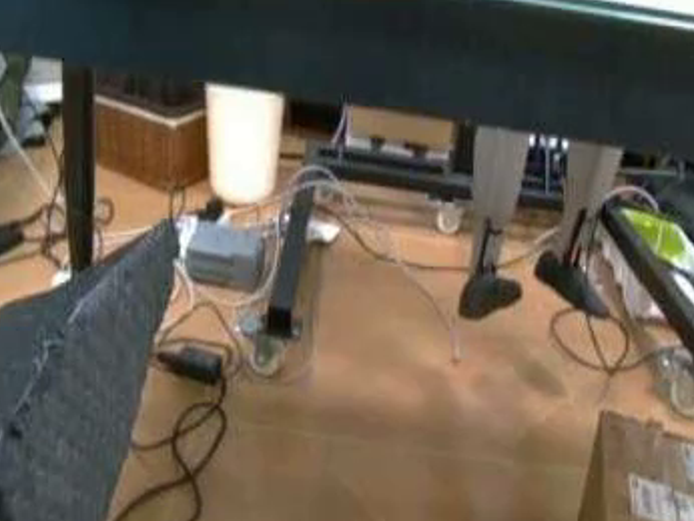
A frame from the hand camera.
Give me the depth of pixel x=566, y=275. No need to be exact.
1.4 metres
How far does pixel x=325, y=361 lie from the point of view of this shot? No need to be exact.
1.5 metres
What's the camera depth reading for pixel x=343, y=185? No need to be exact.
2.2 metres
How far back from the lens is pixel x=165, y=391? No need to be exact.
1.3 metres
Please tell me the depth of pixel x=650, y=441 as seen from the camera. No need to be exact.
1.0 metres
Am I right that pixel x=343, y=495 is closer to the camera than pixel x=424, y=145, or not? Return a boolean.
True
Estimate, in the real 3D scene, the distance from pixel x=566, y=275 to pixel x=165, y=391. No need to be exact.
0.9 metres
